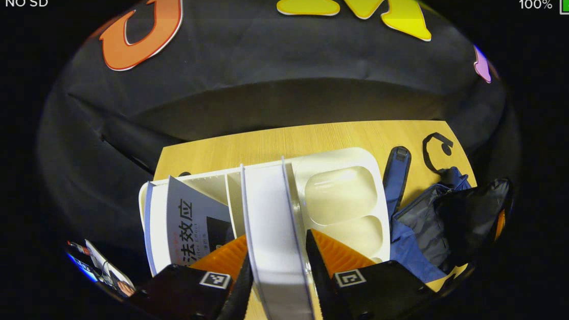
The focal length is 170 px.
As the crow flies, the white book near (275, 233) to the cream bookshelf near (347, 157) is 6 inches.
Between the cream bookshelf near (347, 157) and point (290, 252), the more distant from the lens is the cream bookshelf near (347, 157).
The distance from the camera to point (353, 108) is 16 inches.
